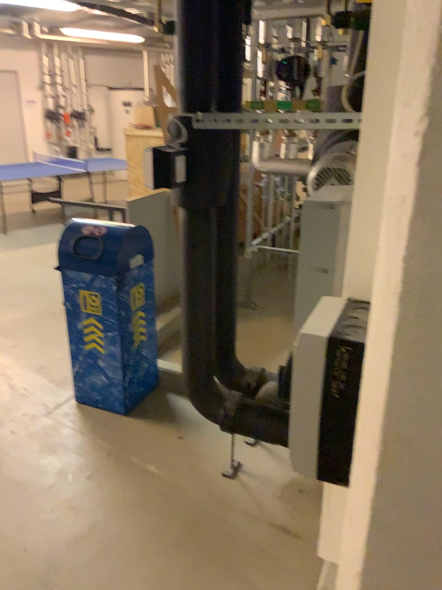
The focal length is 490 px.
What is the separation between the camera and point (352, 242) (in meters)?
0.77

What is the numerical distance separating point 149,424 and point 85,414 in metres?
0.38

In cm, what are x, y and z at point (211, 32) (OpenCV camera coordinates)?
(-3, -103, 197)

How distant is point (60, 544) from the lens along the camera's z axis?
1986 mm

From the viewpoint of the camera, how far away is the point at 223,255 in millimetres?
2330

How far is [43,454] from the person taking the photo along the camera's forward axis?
2.48 meters

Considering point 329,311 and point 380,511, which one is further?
point 329,311

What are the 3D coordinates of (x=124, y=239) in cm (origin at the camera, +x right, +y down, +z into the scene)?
(-50, -26, 256)

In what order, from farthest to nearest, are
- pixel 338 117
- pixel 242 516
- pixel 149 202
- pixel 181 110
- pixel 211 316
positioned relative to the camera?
pixel 149 202
pixel 211 316
pixel 242 516
pixel 181 110
pixel 338 117

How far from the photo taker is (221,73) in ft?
6.72

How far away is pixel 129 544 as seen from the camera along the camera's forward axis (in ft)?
6.53

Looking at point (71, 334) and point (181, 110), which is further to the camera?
point (71, 334)

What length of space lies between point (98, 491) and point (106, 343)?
0.77 metres

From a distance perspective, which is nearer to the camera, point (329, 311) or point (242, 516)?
point (329, 311)

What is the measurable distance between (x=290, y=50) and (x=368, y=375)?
3464 mm

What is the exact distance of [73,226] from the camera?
8.74 feet

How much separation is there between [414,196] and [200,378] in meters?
1.88

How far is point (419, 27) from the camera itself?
0.48m

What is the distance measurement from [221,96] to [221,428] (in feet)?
4.79

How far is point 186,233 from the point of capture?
2.01m

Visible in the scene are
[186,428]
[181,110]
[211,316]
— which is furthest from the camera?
[186,428]

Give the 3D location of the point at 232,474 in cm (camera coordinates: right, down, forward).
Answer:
(6, 90, 236)

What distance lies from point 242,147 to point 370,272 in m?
3.05
